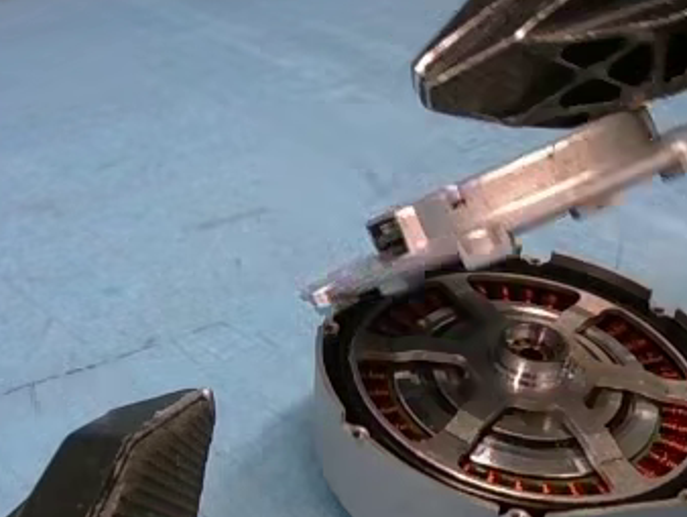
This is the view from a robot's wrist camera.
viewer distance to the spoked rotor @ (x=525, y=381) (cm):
16.8
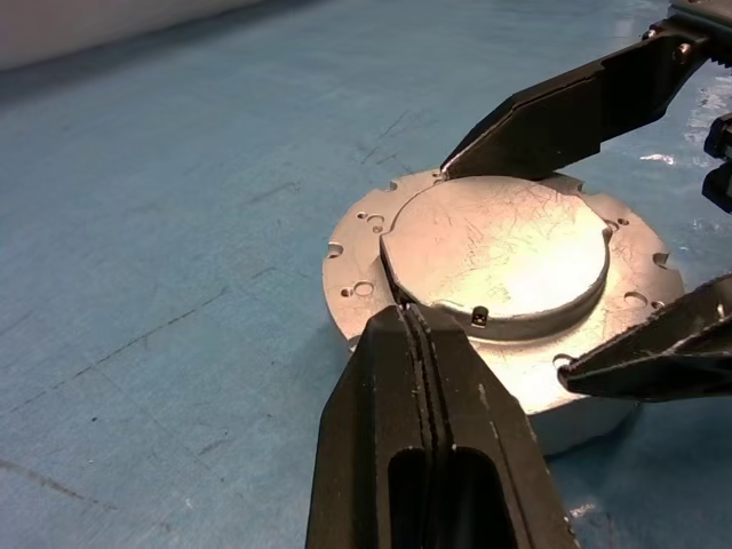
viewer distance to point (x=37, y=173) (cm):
25.8
